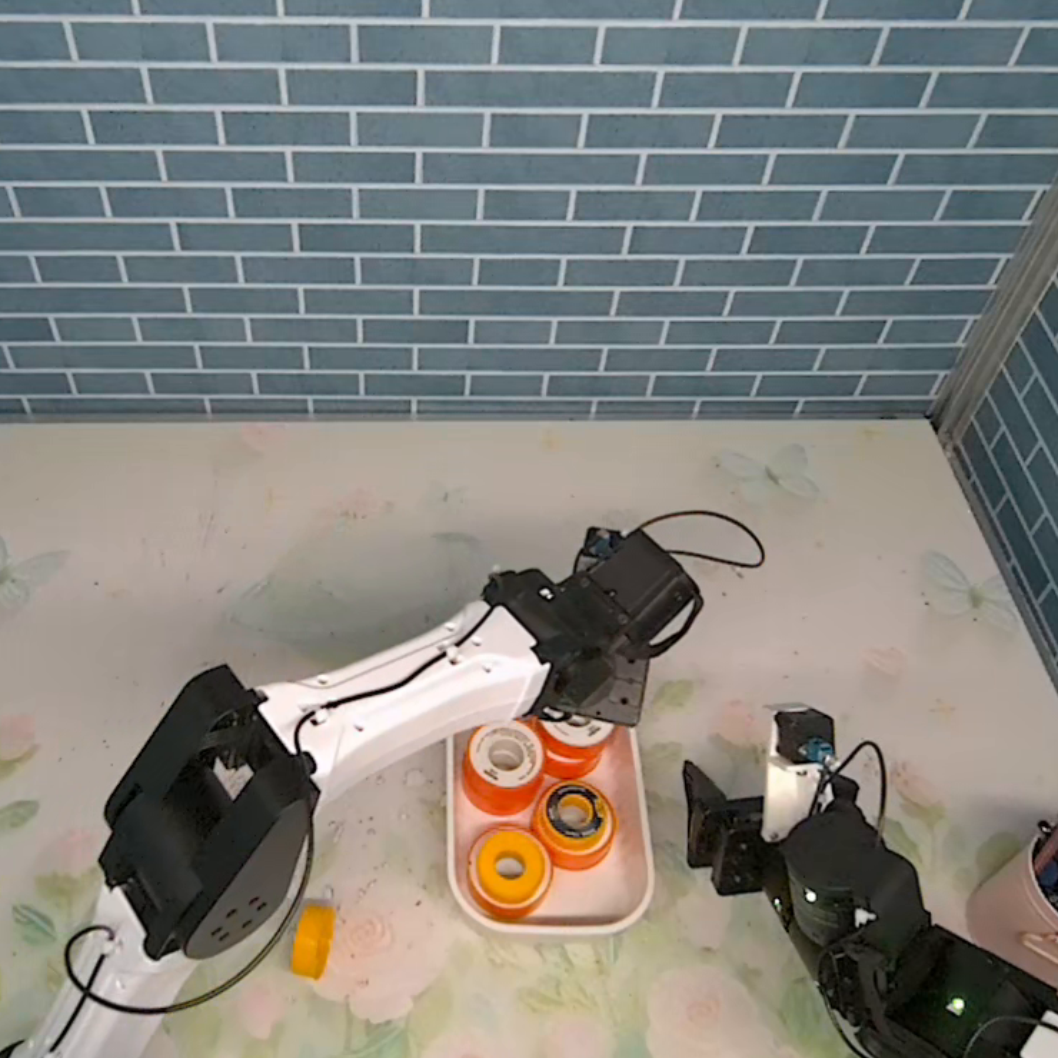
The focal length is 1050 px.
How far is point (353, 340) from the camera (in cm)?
118.6
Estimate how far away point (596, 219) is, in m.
1.06
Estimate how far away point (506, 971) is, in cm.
84.6
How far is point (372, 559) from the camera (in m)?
1.13
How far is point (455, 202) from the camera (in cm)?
104.5
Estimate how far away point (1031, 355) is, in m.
1.13
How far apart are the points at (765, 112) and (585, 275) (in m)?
0.23
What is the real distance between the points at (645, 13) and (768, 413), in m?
0.53
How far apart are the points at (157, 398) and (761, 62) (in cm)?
73.8
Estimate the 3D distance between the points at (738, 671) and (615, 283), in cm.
42.3
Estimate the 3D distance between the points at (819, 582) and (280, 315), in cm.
64.5
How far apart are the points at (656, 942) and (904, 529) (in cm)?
55.7
